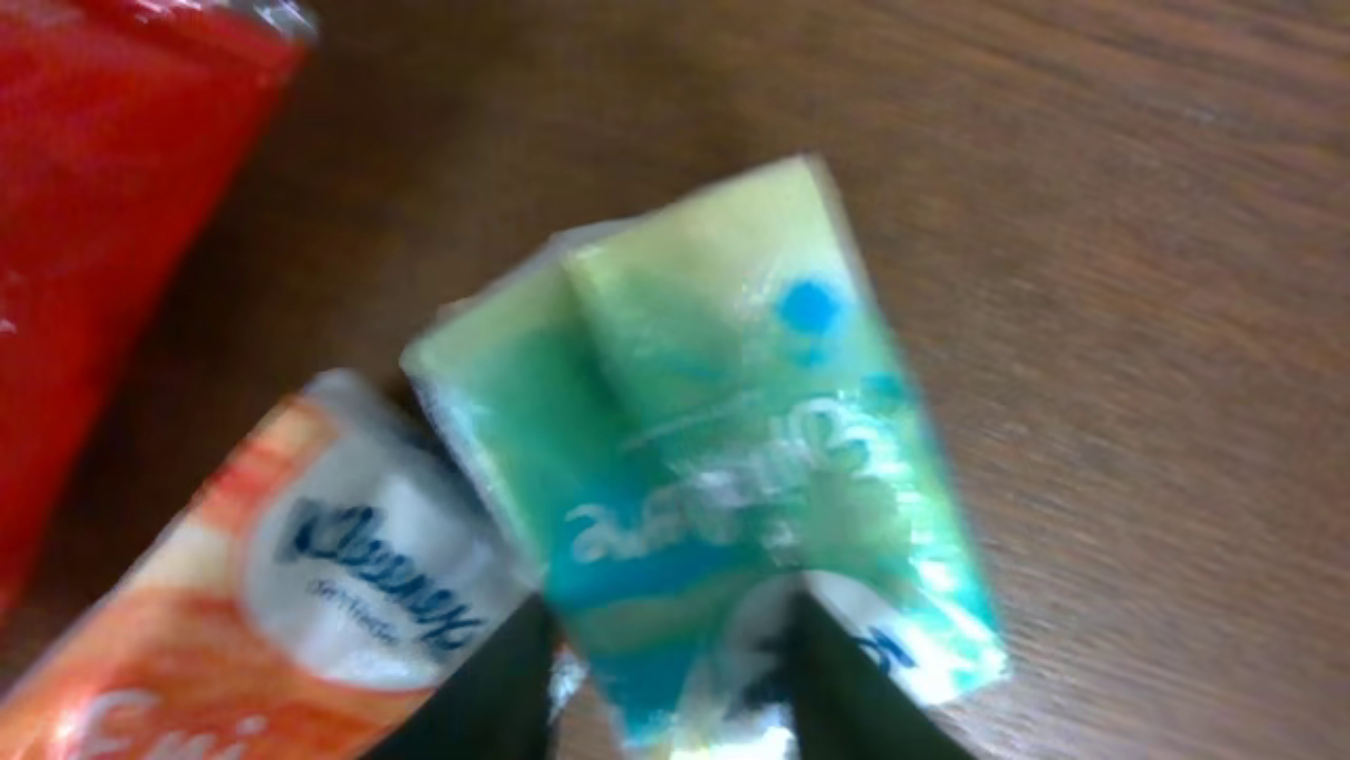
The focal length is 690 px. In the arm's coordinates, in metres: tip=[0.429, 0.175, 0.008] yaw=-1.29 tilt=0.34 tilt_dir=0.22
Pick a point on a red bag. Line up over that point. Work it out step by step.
Red bag: pixel (142, 81)
Where the gripper would land: (667, 628)
Offset right in the image ~ -0.061 m
Offset up in the image ~ 0.071 m
Image right, in the arm's axes = (cos(yaw), sin(yaw)) = (cos(-1.29), sin(-1.29)) = (0.277, -0.961)
Image up, in the arm's axes = (-sin(yaw), cos(yaw)) = (0.961, 0.277)
Move = offset right * image right + offset up * image up = -0.061 * (0.277, -0.961) + 0.071 * (0.961, 0.277) = (0.051, 0.078) m
Goal = tip + move = (0.429, 0.175) + (0.051, 0.078) = (0.480, 0.253) m
Length of the move = sqrt(0.051**2 + 0.078**2) = 0.093 m
Lined up to begin with (within 0.02 m)? 0.093 >= 0.02, so no
